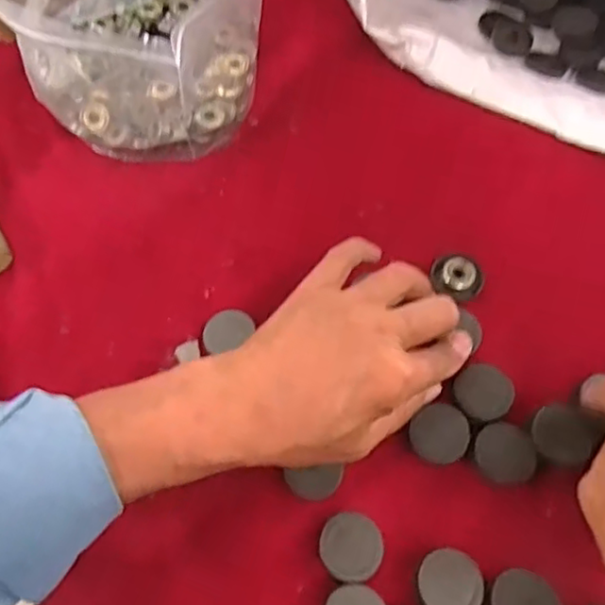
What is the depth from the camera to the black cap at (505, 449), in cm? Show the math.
Edge pixels: (472, 454), (536, 454)
True size across the line of sight ~ 3.6 cm
Size in pixels = 536 - 472 = 64 px
Focal length ~ 650 px
Distance from the camera = focal length * true size / size in pixels = 650 * 3.6 / 64 = 36.6 cm
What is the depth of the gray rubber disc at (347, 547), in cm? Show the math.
Edge pixels: (351, 512), (351, 583)
True size across the line of sight ~ 3.7 cm
Size in pixels = 583 - 512 = 71 px
Distance from the camera = focal length * true size / size in pixels = 650 * 3.7 / 71 = 33.9 cm
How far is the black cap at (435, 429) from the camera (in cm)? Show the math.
Edge pixels: (437, 401), (437, 465)
True size across the line of sight ~ 3.6 cm
Size in pixels = 465 - 401 = 64 px
Distance from the camera = focal length * true size / size in pixels = 650 * 3.6 / 64 = 36.6 cm
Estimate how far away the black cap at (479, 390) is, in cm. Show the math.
Edge pixels: (451, 392), (515, 392)
True size across the line of sight ~ 3.7 cm
Size in pixels = 515 - 451 = 64 px
Distance from the camera = focal length * true size / size in pixels = 650 * 3.7 / 64 = 37.6 cm
